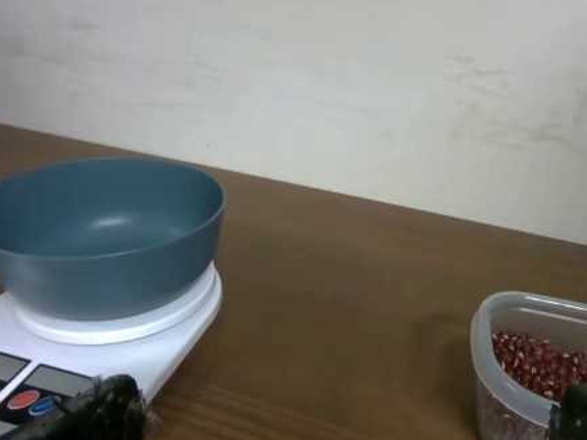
If you covered the half of the photo that doesn't show the part of the scale at (15, 357), which half would stay visible, left or right?
left
Which way, right or left, should the scale at (15, 357) be pushed, as seen from the camera, to bring it to the middle of the picture?
right
